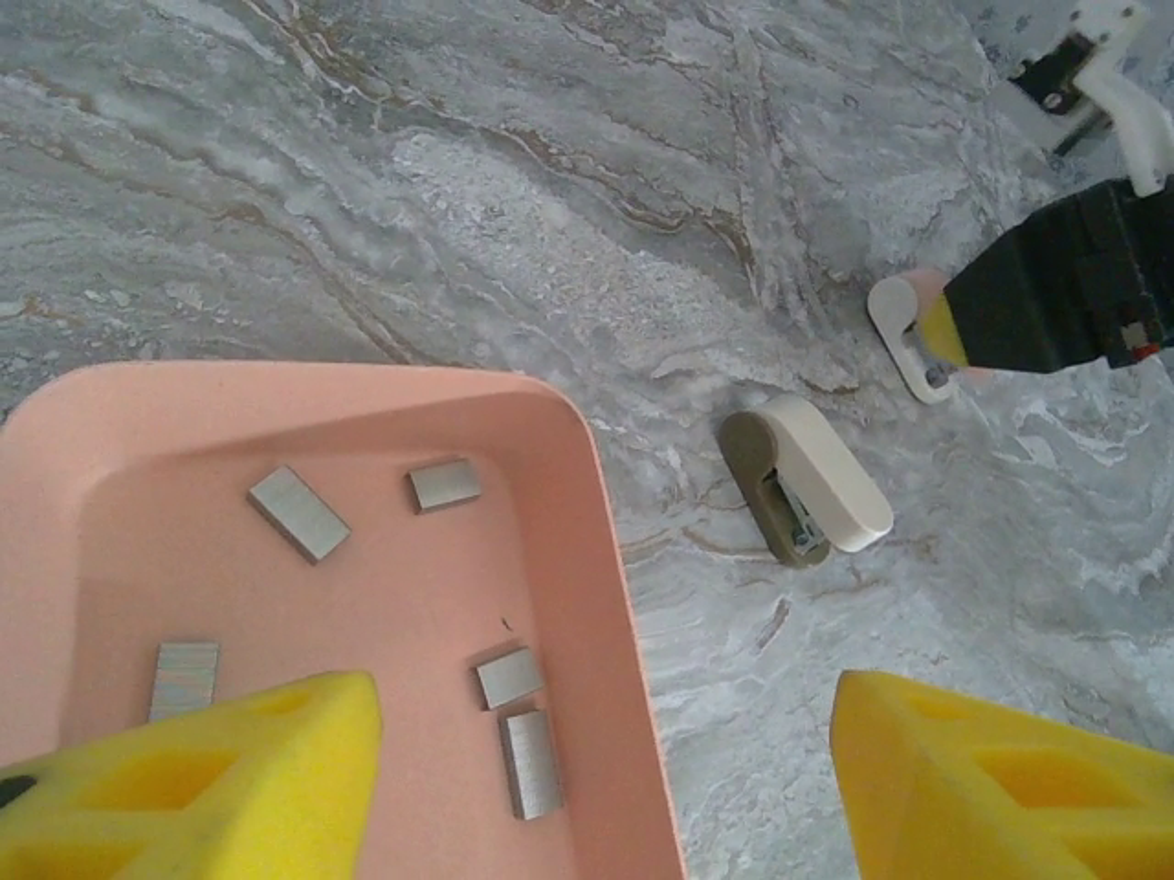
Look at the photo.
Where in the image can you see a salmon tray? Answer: (331, 382)
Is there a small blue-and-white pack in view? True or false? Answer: False
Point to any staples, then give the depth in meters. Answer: (299, 512), 0.191 m
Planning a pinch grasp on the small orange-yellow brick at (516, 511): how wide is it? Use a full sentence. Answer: I can't spot any small orange-yellow brick.
